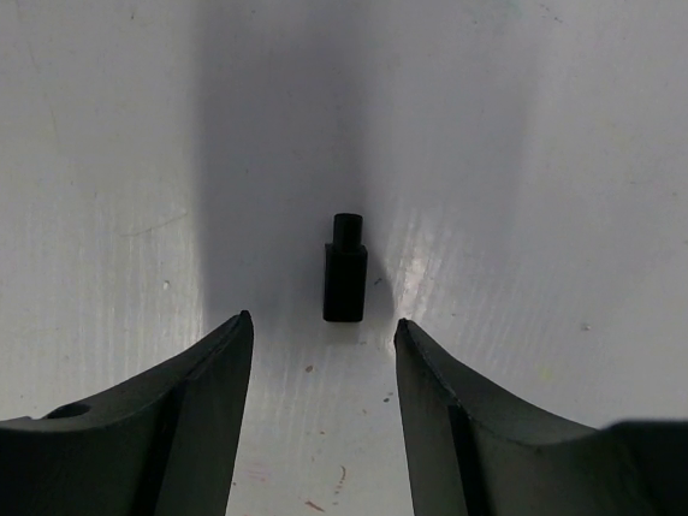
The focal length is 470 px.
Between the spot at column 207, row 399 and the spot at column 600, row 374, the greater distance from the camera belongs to the spot at column 600, row 374.
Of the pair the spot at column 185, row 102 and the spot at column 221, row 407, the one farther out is the spot at column 185, row 102.
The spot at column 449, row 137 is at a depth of 14.4 centimetres.
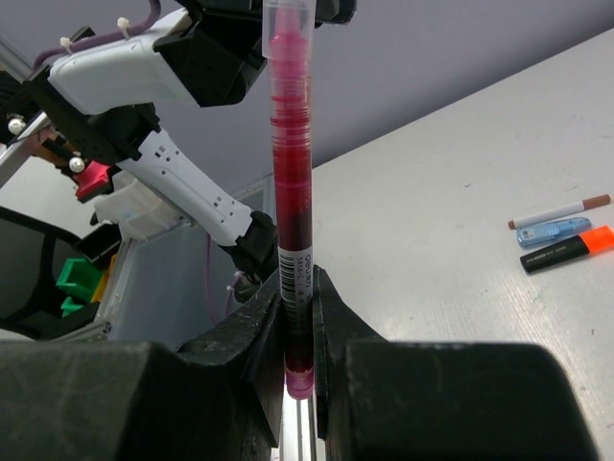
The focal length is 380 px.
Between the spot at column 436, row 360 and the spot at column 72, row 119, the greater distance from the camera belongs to the spot at column 72, row 119.
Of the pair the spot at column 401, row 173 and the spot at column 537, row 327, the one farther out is the spot at column 401, row 173.
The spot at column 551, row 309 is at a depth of 44.9 centimetres.
